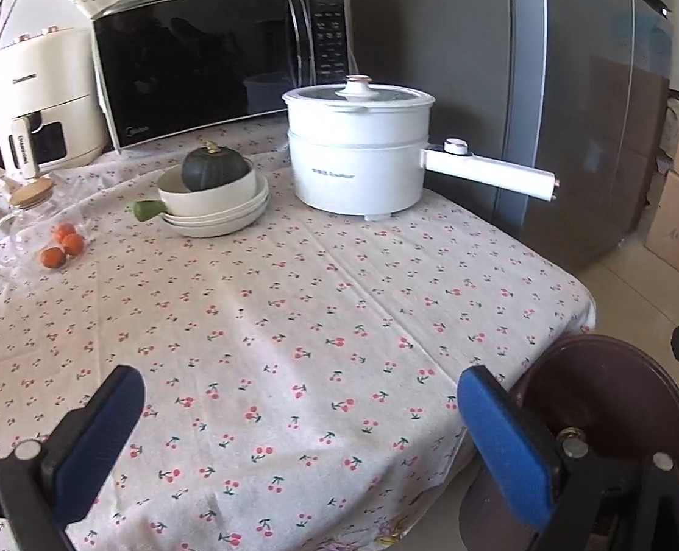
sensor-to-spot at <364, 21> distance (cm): 79.5
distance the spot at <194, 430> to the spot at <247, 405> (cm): 5.2
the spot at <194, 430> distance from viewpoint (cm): 28.1
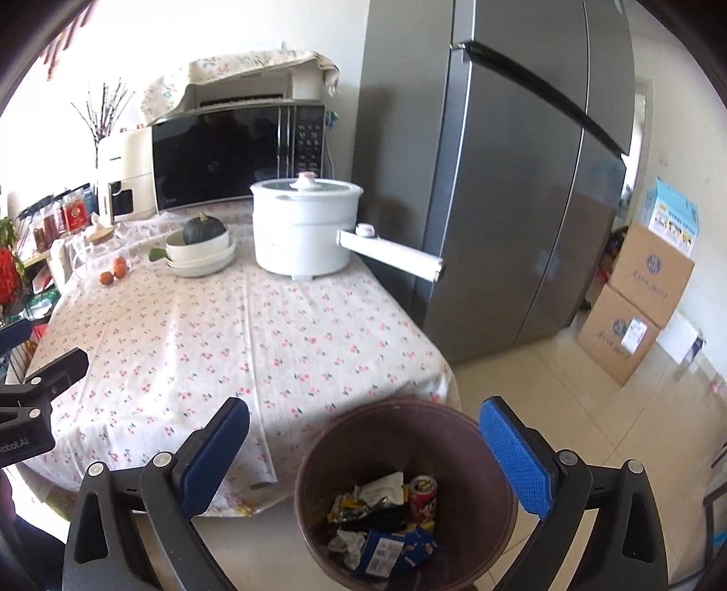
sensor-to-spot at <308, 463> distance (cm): 27.3
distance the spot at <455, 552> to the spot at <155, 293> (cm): 72.7
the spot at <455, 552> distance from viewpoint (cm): 30.4
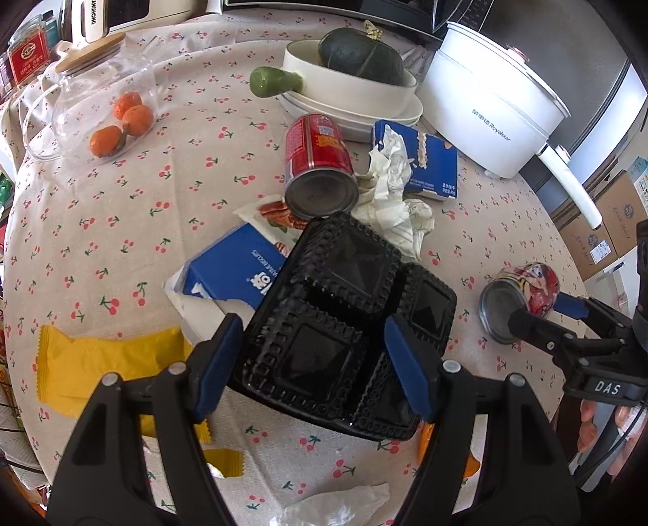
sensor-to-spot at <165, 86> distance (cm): 24.4
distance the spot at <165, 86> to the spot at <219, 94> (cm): 9.3
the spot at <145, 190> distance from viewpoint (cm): 17.6
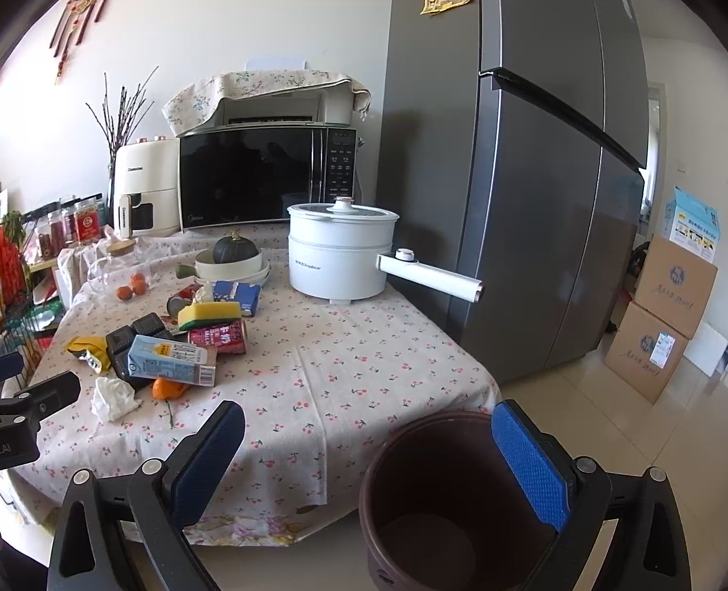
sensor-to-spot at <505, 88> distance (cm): 42.2
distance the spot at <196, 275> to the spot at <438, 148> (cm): 62.6
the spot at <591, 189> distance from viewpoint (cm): 59.4
